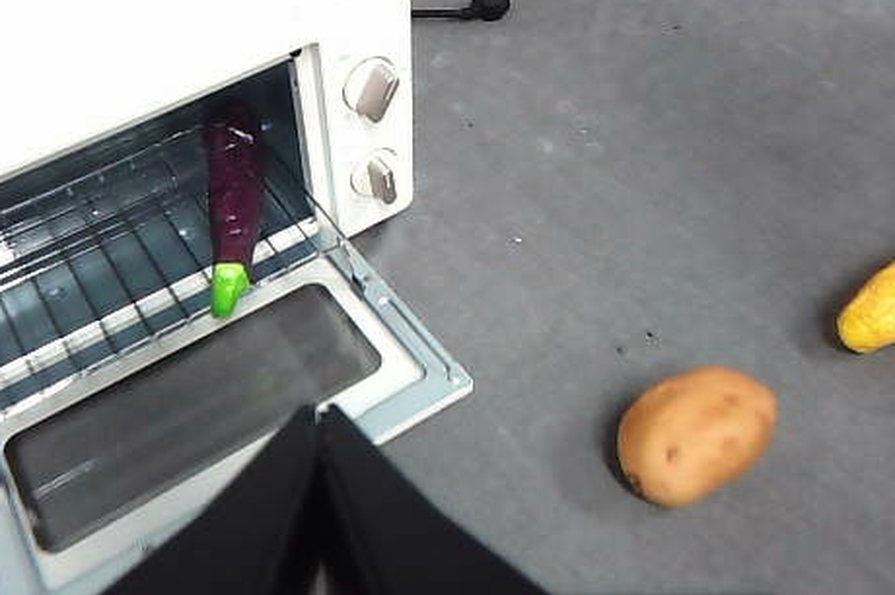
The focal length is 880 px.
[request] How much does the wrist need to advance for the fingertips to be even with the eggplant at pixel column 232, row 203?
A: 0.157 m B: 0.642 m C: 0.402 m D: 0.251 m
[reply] C
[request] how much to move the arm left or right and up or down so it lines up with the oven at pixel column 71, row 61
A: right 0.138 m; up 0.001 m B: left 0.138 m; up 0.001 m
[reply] B
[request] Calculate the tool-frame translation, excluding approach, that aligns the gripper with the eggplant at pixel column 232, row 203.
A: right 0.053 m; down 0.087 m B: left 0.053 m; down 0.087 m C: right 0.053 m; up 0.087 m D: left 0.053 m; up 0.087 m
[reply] B
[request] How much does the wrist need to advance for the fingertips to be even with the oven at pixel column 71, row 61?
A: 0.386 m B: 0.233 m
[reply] A
